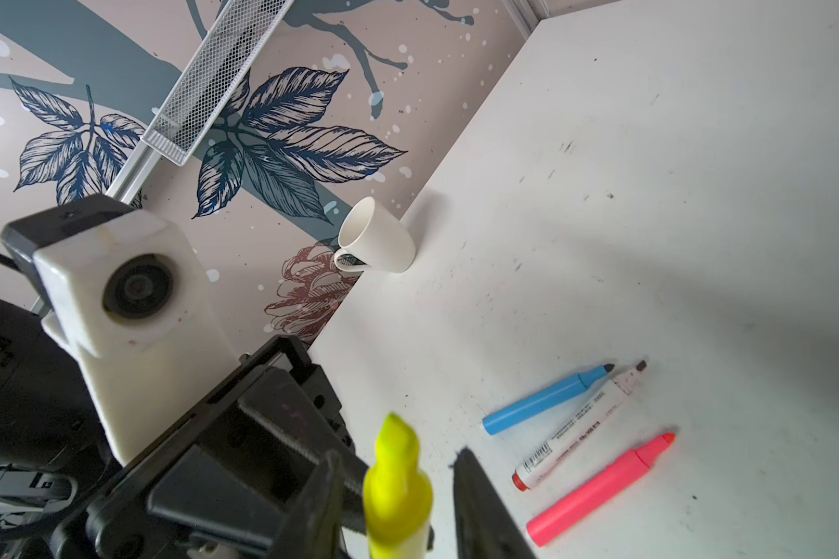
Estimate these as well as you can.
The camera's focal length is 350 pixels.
Relative to the jaws, the side-to-side position of the blue pen at pixel x=563, y=391 is 134 mm right.
The fingertips would come level with the pink pen at pixel x=632, y=464 after a forward move of 92 mm.
To bring the tool in line with the pink pen at pixel x=632, y=464, nudge it right.
The Euclidean distance from the gripper fingertips to the yellow pen at pixel x=396, y=484 is 28 mm.
The gripper's remaining advance to be level with the blue pen at pixel x=563, y=391 is 151 mm.
